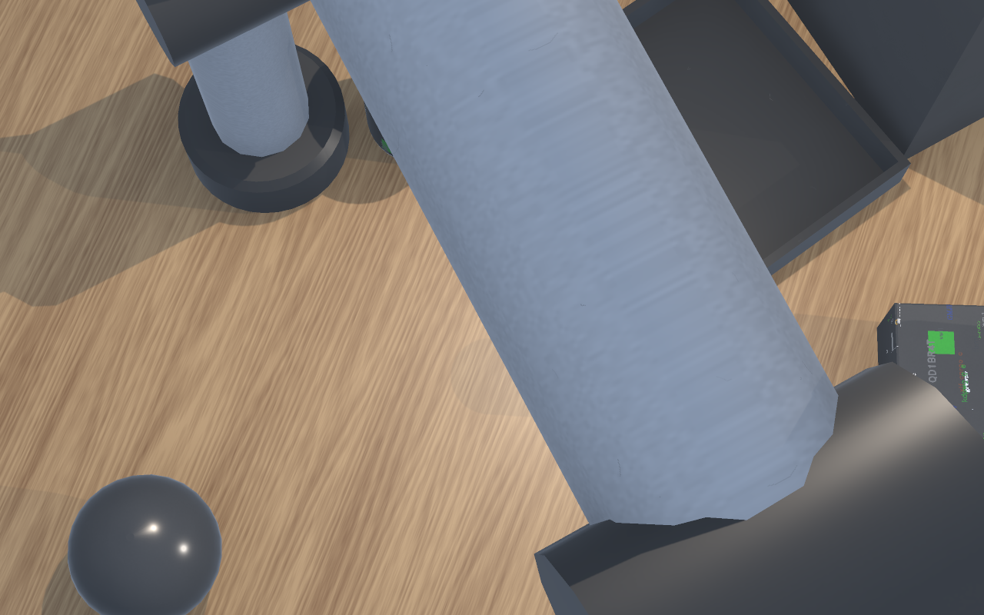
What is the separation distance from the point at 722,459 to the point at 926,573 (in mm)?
35

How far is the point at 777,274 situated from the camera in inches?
33.22

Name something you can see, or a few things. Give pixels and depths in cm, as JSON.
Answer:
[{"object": "ball", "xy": [144, 548], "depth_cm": 73.8}]

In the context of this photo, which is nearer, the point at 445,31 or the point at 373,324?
the point at 445,31

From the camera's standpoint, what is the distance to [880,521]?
26.3 centimetres

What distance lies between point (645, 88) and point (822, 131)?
1.954ft

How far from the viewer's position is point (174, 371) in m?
0.83

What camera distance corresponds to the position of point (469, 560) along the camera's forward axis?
2.632ft

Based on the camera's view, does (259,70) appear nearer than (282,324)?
Yes

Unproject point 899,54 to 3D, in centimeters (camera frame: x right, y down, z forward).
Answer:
(18.6, -11.6, 80.0)

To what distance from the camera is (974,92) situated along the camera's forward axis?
0.81 meters

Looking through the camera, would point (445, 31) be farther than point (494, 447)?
No

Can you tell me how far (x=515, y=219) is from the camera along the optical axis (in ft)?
0.91

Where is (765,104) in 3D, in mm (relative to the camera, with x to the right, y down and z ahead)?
(135, -101, 867)

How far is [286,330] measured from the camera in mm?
836

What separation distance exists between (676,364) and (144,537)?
50.7 centimetres

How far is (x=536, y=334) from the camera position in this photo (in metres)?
0.28

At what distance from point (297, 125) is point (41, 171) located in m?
0.14
